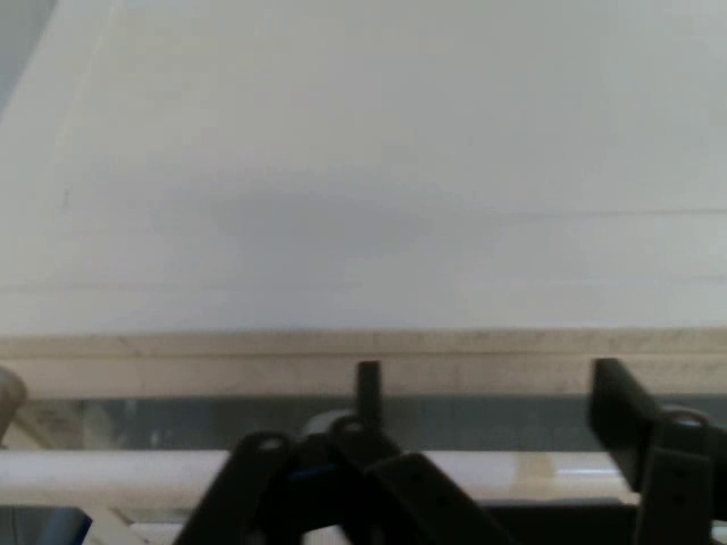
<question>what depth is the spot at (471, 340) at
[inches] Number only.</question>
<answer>9.0</answer>
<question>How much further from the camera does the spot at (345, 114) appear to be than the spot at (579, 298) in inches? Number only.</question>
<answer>2.9</answer>
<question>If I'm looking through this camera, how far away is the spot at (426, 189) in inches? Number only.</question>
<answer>10.7</answer>
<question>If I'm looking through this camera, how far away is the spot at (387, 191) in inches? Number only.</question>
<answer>10.7</answer>
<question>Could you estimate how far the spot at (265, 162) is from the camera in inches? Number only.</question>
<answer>11.4</answer>
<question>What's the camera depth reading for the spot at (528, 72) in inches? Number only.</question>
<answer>12.3</answer>
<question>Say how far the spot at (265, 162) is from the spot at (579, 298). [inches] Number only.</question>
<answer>5.5</answer>
